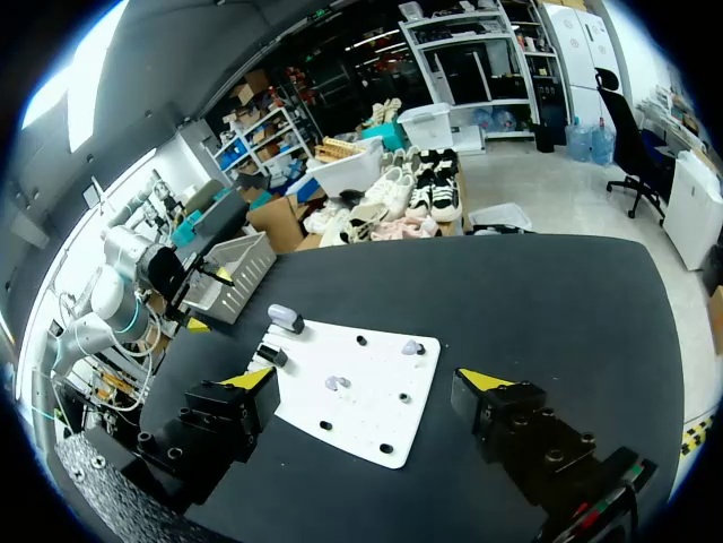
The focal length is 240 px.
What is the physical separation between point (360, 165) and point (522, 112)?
2.42 metres

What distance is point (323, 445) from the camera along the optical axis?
0.24 meters

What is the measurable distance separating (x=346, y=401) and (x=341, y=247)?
326 mm

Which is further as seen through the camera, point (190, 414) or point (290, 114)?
point (290, 114)

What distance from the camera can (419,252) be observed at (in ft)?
1.29

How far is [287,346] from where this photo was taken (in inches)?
14.22

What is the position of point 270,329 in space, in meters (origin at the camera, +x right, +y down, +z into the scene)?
(-0.175, 0.084, 0.405)

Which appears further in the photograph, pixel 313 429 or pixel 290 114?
pixel 290 114

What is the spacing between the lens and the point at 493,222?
1.38 m

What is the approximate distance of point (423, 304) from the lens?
0.32m

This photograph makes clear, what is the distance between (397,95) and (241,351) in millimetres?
3529

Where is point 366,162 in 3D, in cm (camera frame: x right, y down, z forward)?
(0.0, -60.8, 108.3)

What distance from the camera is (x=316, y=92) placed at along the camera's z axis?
9.064 feet

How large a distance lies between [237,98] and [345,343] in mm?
4842

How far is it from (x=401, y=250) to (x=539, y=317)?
0.26 m

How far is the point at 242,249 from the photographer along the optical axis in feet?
2.14

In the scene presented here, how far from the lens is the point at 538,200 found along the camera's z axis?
1.39 meters

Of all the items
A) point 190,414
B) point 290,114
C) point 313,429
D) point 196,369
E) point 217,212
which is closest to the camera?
point 190,414

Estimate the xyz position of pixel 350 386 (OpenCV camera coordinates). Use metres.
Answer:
(-0.019, 0.126, 0.274)

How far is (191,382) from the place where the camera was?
411 millimetres

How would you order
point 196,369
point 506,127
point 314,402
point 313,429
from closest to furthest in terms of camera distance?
point 313,429
point 314,402
point 196,369
point 506,127

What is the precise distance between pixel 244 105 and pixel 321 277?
4018mm

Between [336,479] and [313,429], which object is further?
[313,429]
